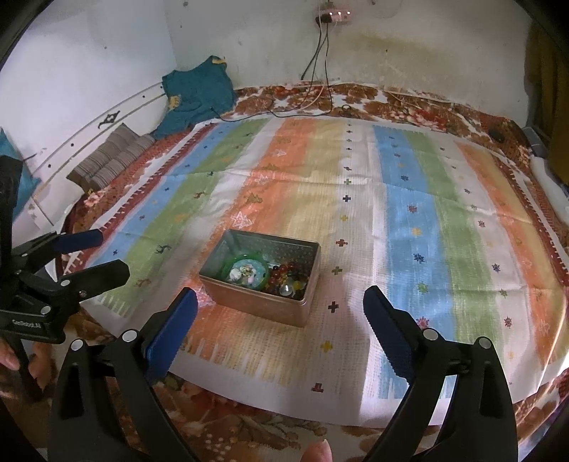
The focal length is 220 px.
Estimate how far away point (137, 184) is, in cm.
57.3
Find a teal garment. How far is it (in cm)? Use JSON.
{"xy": [202, 89], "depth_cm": 91.3}
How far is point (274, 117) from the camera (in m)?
0.767
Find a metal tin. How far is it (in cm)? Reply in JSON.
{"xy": [277, 308], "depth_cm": 24.2}
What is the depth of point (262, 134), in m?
0.666
